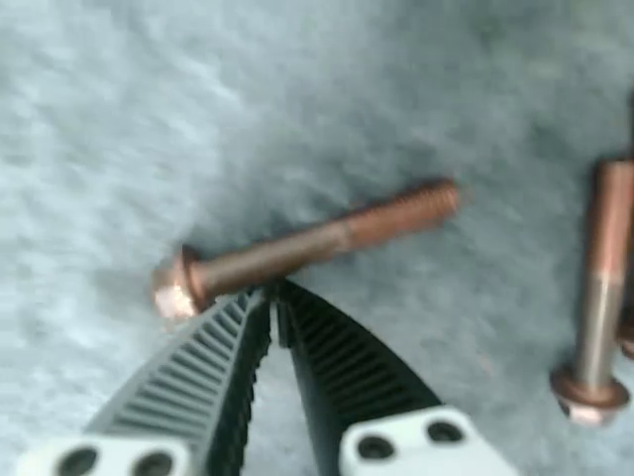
**20 cm — is the copper bolt at (318, 244) closer than that to the camera? Format: JSON**
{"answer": true}

**Would you say the spot at (603, 225) sits under 6 cm away from the camera? Format: JSON**
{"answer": false}

**How far back from the lens is the spot at (553, 106), in centimetres? Format: JSON**
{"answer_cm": 11.0}

**nearer the camera? the spot at (414, 48) or the spot at (483, 403)
Format: JSON**
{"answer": "spot at (414, 48)"}

**Let me check the distance from the spot at (483, 403) to the copper bolt at (318, 244). Report lengths in centimetres. Format: JSON**
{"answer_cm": 7.8}

